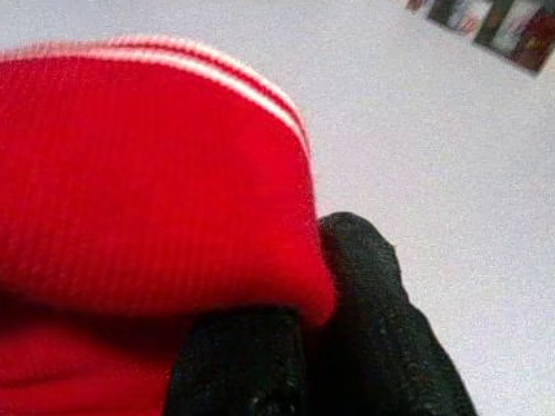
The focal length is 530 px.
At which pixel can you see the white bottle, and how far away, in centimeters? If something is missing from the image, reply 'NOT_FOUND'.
NOT_FOUND
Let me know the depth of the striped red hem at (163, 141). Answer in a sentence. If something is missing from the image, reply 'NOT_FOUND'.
The striped red hem at (163, 141) has a depth from the camera of 6.3 cm.
